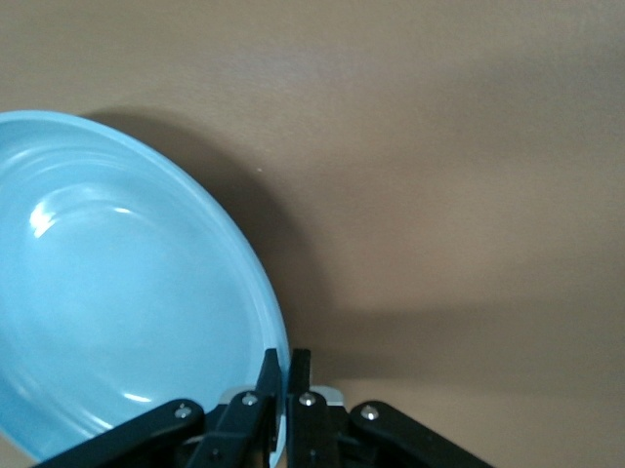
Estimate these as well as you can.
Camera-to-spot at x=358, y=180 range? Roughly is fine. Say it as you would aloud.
Five inches.
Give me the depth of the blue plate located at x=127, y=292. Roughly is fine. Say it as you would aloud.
Seven inches.
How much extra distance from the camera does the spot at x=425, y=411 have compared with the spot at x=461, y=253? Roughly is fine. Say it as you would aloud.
One inch.
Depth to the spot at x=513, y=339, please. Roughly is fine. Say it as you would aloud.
Five inches.
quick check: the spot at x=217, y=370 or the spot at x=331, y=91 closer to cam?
The spot at x=331, y=91.
